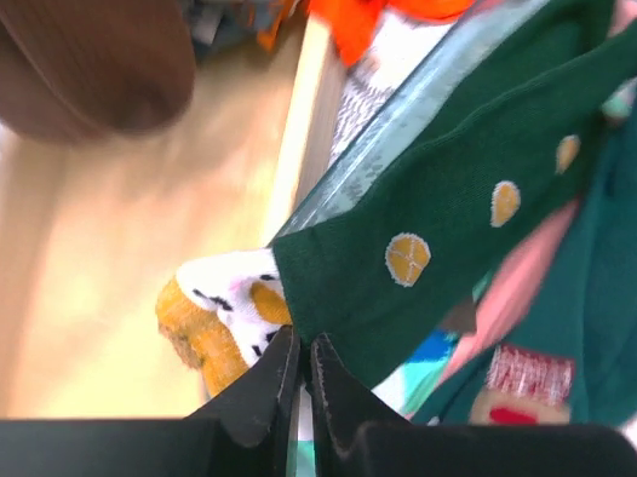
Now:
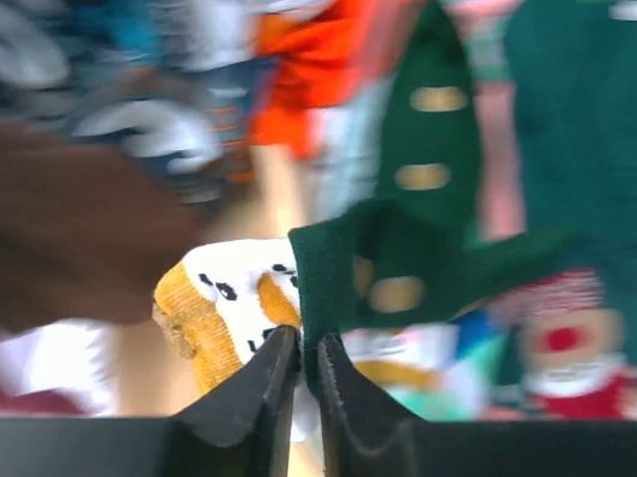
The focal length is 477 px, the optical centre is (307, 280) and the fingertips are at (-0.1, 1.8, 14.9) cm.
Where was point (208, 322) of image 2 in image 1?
[212, 331]
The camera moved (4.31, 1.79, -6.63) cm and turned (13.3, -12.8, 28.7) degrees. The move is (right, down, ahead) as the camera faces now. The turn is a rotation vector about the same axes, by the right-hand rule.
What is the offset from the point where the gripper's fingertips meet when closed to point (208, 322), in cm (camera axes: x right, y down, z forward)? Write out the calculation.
In image 1: (212, 331)
Lens distortion: small
Without the rotation = (212, 331) rotated by (-13.3, 12.8, -28.7) degrees = (379, 458)
Parallax in x = 379 - 208 = 171 px
Pixels from centre = 379 - 307 = 72 px
Depth = (focal length · move right - pixels from centre · move ahead) / parallax = (477 · 4.31 - 72 · (-6.63)) / 171 = (2055.87 - (-477.36)) / 171 = 2533.23 / 171 = 14.8 cm
Right of the camera = (x - centre x) · depth / focal length = (208 - 307) · 14.8 / 477 = -3.1 cm
Down from the camera = (y - centre y) · depth / focal length = (322 - 280) · 14.8 / 477 = 1.3 cm
Offset = (right, down, depth) - fingertips = (-3.1, 1.3, 14.8) - (-0.1, 1.8, 14.9) = (-3.0, -0.5, -0.1) cm
Between the fingers? maybe
